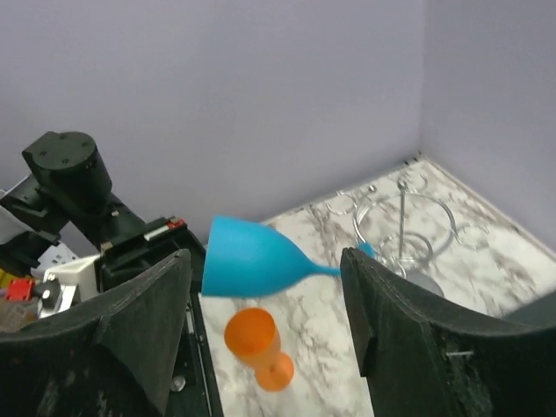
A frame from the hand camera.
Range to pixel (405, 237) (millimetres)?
800mm
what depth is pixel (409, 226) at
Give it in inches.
32.2in
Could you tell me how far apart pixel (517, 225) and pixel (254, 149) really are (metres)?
0.625m
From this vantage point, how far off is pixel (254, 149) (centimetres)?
84.2cm
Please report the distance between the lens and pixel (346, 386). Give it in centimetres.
59.7cm
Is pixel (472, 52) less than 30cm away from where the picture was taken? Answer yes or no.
no
